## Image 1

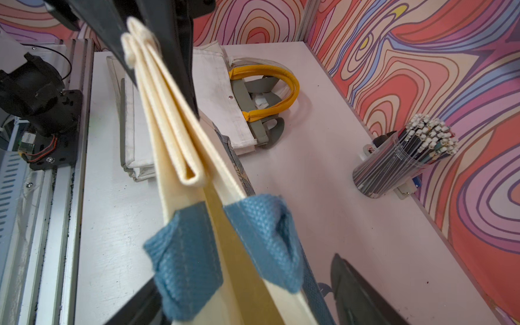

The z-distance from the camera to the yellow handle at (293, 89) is 530 mm.
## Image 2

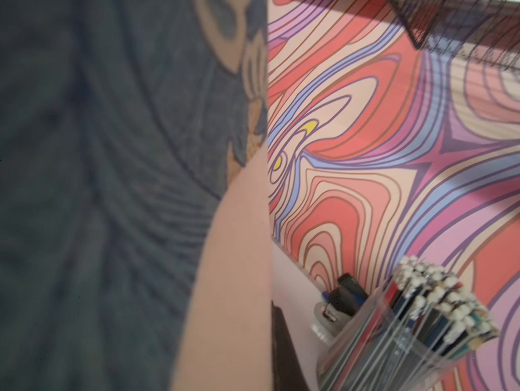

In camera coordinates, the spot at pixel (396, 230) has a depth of 347 mm.
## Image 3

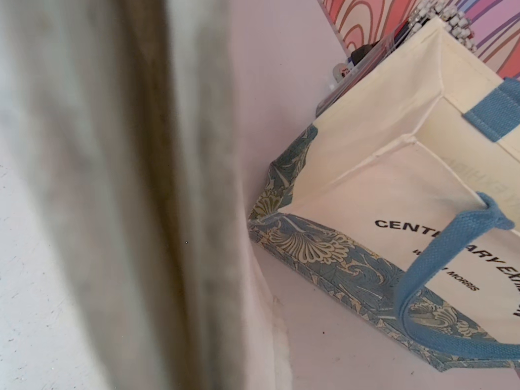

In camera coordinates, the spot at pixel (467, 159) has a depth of 335 mm.
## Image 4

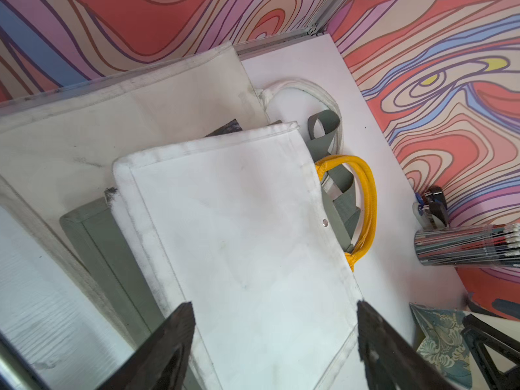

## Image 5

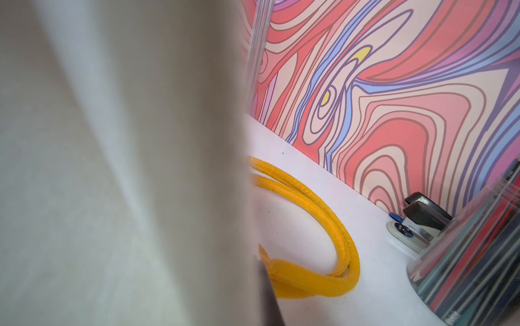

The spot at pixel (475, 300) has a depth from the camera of 206 mm.
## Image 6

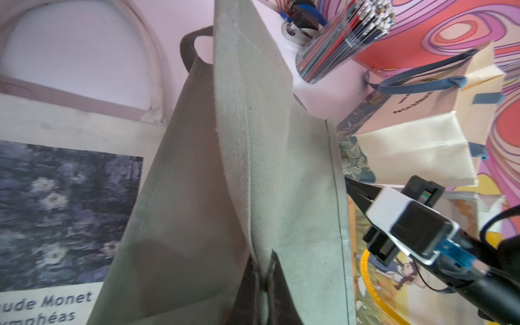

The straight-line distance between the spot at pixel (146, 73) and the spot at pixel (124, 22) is 81 mm.
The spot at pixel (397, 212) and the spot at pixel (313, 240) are 81 mm apart.
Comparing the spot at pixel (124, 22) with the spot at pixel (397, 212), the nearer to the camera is the spot at pixel (397, 212).
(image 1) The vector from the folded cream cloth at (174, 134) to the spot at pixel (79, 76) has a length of 649 mm.
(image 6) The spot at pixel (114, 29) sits 288 mm from the camera.
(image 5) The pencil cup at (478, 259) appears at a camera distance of 202 mm.
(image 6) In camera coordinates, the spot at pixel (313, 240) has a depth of 191 mm.
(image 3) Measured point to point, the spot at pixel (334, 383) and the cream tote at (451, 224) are 256 mm apart.
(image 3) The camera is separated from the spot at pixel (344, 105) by 348 mm.
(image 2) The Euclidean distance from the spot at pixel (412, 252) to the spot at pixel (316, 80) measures 335 mm.
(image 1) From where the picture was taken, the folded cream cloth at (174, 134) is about 76 mm away.
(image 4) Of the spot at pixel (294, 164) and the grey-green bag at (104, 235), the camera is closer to the grey-green bag at (104, 235).
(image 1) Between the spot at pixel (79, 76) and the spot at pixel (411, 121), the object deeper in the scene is the spot at pixel (79, 76).
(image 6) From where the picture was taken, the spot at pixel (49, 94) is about 247 mm away.
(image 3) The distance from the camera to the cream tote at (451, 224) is 242 mm.
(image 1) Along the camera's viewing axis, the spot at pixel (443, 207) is 472 mm out.
